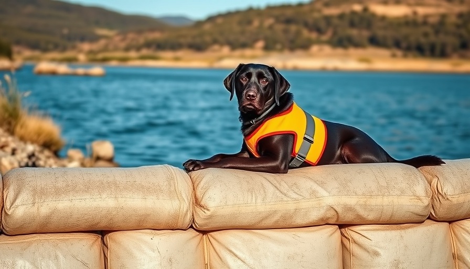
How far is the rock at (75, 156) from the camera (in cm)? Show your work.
Opposite edges: (66, 155), (84, 155)
Physical size ≈ 33.9 cm
Size in pixels = 84 − 66 = 18 px
Focal length ≈ 650 px
Distance = focal length × physical size / size in pixels = 650 × 33.9 / 18 = 1224.2 cm
